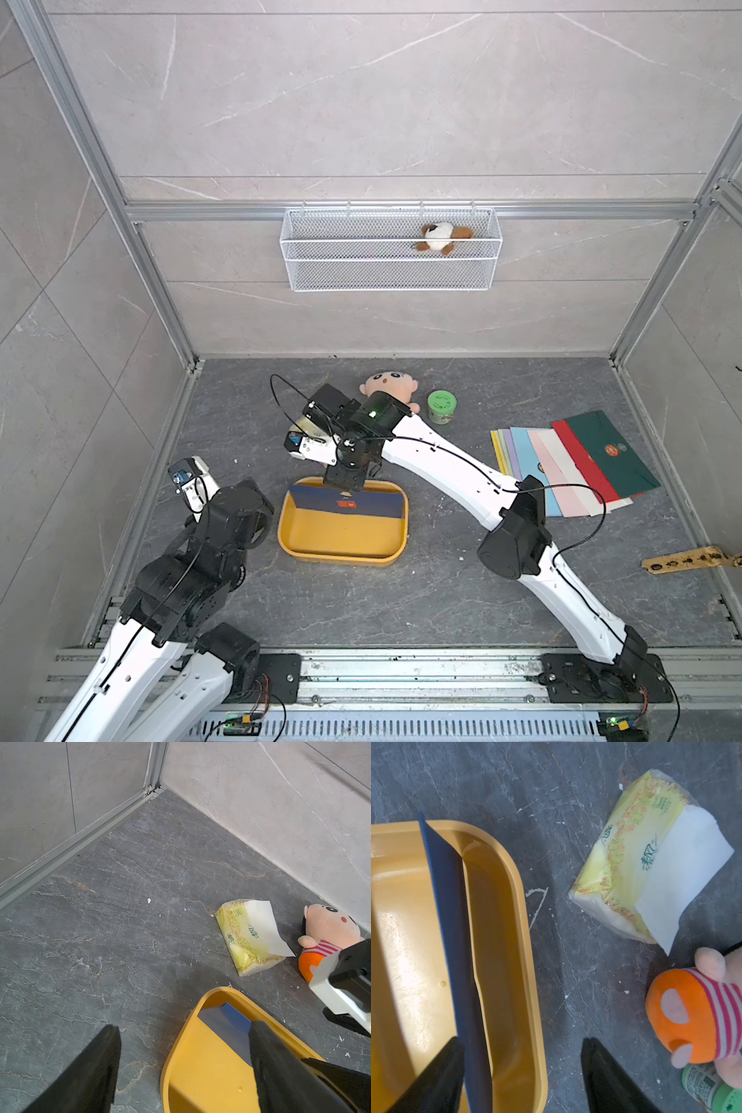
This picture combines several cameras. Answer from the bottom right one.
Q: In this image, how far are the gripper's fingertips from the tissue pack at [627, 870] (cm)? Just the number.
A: 15.6
